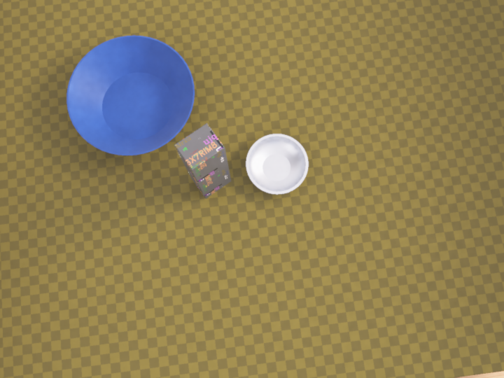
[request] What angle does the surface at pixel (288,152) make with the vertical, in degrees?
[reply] 63°
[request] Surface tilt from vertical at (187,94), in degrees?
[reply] 38°
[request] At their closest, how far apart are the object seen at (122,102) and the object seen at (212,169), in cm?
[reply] 5.0 centimeters
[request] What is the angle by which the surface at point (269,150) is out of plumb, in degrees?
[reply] 62°
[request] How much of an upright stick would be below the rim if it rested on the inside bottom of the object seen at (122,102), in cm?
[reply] 4.4 centimeters
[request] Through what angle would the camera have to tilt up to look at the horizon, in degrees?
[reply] 78°
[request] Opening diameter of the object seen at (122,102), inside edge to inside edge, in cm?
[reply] 17.8 centimeters
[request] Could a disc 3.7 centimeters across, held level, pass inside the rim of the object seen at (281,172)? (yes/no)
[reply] Yes
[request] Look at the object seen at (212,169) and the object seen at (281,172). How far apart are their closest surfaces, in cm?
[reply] 2.5 centimeters
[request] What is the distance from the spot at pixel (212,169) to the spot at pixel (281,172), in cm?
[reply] 15.1 centimeters
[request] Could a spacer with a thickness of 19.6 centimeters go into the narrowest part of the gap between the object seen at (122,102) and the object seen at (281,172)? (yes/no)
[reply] No
